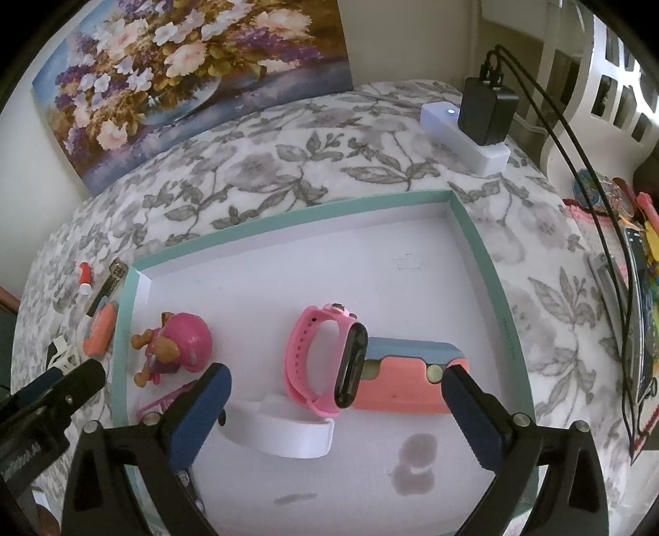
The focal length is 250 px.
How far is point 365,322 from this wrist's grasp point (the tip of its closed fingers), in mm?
44

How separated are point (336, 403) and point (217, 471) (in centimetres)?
11.5

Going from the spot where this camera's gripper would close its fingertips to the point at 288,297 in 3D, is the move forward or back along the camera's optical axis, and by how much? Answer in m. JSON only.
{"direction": "forward", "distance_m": 0.051}

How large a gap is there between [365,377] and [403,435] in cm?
4.8

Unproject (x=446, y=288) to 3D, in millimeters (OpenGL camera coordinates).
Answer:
(79, 2, -167)

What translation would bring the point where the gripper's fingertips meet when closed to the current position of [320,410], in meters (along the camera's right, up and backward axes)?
(-0.008, -0.022, 0.015)

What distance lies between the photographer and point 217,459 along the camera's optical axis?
136 mm

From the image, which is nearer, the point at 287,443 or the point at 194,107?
the point at 287,443

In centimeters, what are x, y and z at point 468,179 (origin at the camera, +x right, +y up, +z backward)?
(13.5, 11.2, -21.1)

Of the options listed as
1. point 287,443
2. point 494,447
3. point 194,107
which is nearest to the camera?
point 494,447

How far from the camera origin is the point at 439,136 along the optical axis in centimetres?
23.5

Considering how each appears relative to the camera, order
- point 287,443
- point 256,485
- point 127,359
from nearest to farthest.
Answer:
point 287,443
point 256,485
point 127,359

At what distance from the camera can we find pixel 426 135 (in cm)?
24.5

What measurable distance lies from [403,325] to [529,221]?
170mm

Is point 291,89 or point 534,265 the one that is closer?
point 534,265

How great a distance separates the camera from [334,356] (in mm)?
123

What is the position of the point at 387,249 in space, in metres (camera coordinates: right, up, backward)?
(0.040, 0.031, -0.186)

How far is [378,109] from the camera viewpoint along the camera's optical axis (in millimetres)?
280

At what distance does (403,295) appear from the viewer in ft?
0.56

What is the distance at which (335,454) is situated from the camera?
13.3cm

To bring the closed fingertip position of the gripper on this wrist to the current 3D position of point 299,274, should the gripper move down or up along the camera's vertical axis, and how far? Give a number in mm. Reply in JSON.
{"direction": "up", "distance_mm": 48}

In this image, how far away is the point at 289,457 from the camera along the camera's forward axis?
0.10 m

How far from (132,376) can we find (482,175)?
390 mm

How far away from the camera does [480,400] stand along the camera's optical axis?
2.85 inches

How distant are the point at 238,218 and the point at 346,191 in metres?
0.10

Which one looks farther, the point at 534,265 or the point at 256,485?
the point at 534,265
